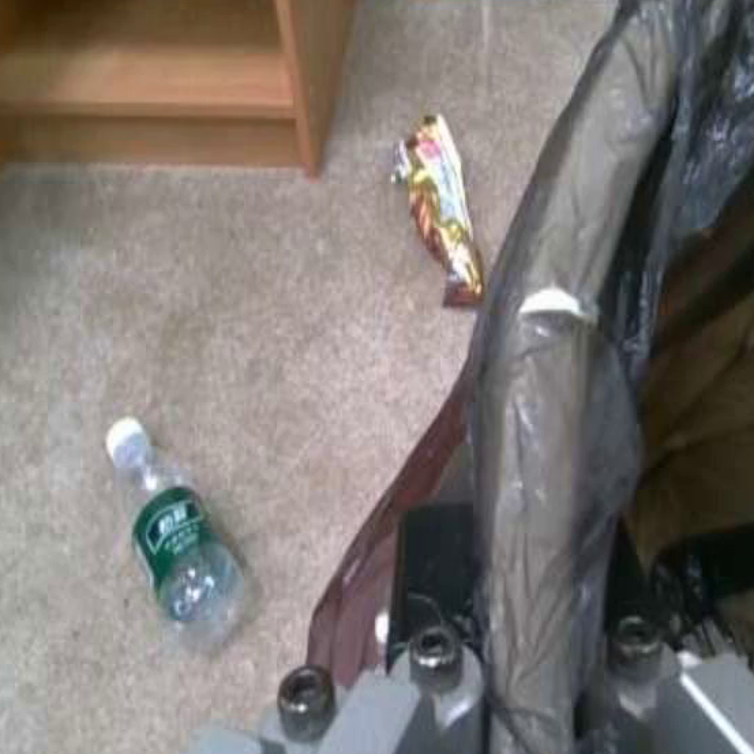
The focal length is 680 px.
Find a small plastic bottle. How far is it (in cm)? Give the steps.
Pixel: (192, 570)
Opposite edges: (136, 547), (204, 519)
Size in pixels = √((204 - 136)² + (547 - 519)²) = 74 px
Actual size ≈ 5.6 cm
Distance = focal length × actual size / size in pixels = 680 × 5.6 / 74 = 51.5 cm
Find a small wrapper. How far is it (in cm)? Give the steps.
Pixel: (428, 168)
Opposite edges: (418, 126), (455, 306)
Size in pixels = √((455 - 418)² + (306 - 126)²) = 184 px
Actual size ≈ 19.3 cm
Distance = focal length × actual size / size in pixels = 680 × 19.3 / 184 = 71.3 cm
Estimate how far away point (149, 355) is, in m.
0.686
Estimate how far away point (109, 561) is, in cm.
59.8
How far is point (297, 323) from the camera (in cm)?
69.6
